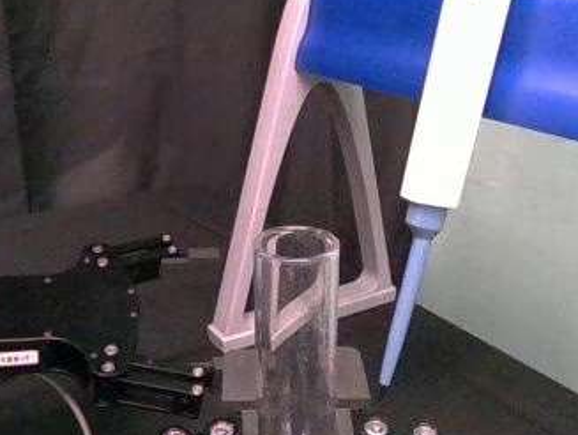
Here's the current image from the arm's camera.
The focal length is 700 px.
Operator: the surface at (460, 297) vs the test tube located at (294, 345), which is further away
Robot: The surface at (460, 297)
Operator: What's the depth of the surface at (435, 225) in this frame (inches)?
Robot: Around 13.9in
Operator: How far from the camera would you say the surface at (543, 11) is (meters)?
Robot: Around 0.323m
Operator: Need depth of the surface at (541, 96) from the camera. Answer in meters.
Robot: Around 0.323m
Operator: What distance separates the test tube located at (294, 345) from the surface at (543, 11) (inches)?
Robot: Around 9.8in
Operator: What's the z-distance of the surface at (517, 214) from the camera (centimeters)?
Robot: Around 87.0cm
